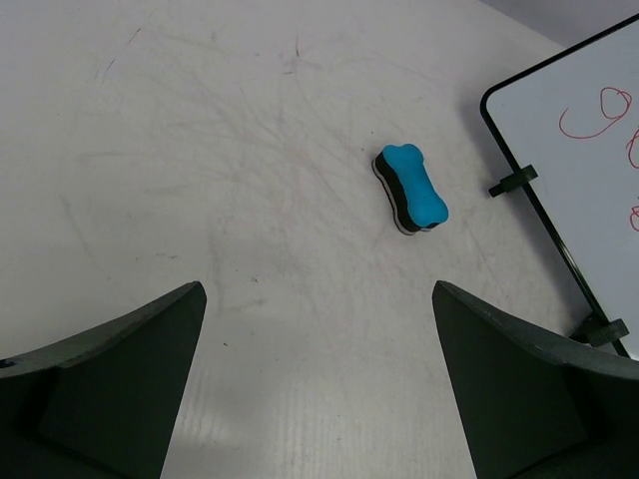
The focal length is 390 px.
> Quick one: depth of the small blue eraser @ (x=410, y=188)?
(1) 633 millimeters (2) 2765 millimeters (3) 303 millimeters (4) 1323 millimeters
(3) 303 millimeters
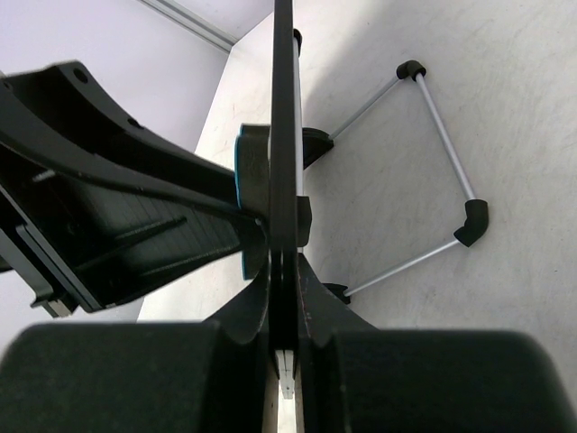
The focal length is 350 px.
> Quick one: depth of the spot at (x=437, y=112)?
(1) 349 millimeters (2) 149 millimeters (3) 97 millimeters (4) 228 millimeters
(4) 228 millimeters
